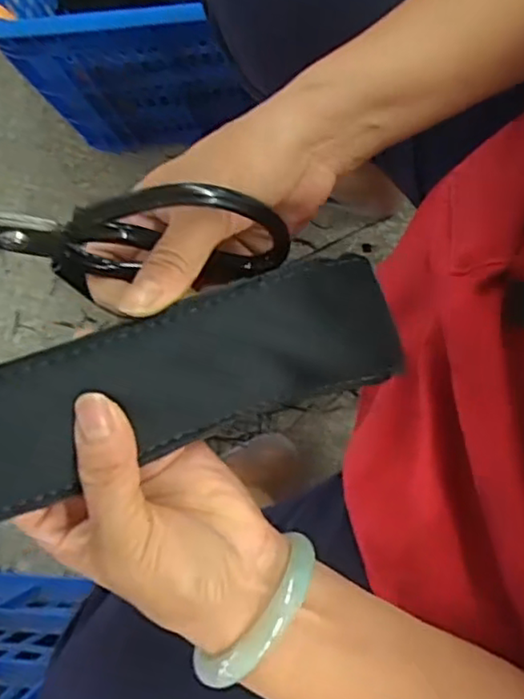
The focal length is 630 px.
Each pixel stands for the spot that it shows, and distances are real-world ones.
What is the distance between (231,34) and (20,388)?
0.313 m

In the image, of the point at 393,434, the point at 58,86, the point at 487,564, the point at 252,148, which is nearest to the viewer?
the point at 252,148

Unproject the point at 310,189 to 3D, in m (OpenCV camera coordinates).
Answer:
(0.024, -0.079, 0.301)

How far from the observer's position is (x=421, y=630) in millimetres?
322

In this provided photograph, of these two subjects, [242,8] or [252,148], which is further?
[242,8]

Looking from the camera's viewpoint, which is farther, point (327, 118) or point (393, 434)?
point (393, 434)

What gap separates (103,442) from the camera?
0.870 feet

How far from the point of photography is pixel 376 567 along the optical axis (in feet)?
1.179

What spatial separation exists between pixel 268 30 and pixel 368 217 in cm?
42.2

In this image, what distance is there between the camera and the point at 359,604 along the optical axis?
31.7 cm

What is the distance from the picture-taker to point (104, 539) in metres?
0.268

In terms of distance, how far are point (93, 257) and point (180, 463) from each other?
10.4cm

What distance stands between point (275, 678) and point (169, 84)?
617 millimetres

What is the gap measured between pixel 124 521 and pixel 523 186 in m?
0.269

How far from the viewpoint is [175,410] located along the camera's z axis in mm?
287

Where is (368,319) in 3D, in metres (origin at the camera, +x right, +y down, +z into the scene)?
(0.050, -0.015, 0.293)

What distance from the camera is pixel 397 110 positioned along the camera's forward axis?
0.988 ft

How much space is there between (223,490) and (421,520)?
0.127 m

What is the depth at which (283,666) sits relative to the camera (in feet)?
0.967

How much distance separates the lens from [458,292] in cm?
35.4

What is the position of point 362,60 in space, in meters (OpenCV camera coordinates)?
(0.049, -0.143, 0.290)

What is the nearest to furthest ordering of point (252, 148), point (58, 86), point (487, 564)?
point (252, 148) < point (487, 564) < point (58, 86)
